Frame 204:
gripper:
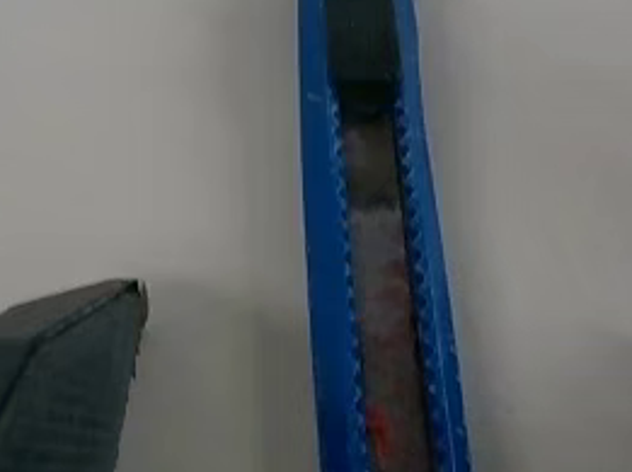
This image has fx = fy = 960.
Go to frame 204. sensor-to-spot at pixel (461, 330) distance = 0.105 metres.
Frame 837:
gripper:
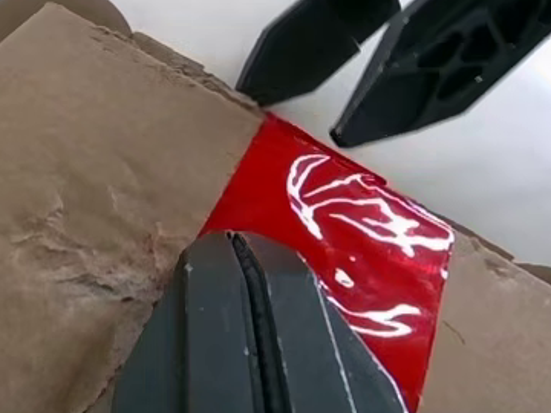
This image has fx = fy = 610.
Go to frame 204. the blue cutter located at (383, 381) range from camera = 0.098 metres.
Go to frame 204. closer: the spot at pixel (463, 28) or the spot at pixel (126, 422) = The spot at pixel (126, 422).
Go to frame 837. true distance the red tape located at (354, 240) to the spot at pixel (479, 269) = 0.029 metres.
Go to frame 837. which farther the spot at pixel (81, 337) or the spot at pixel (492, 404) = The spot at pixel (492, 404).
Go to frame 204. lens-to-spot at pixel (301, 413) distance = 0.099 metres.
